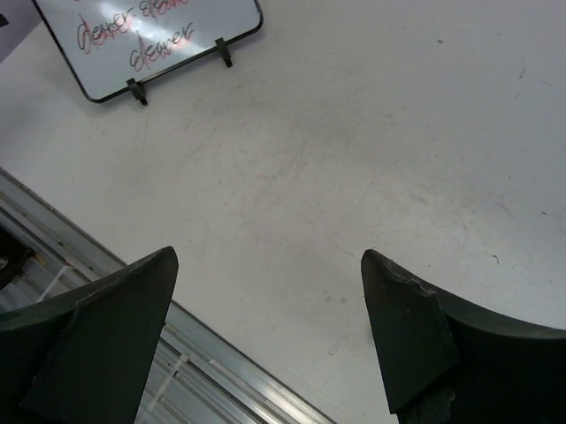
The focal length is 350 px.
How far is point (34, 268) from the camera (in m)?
0.48
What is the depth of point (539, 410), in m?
0.05
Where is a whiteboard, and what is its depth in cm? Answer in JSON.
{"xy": [112, 41], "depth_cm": 51.1}
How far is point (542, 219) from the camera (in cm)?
36.6
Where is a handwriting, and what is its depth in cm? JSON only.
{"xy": [148, 53], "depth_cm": 51.7}
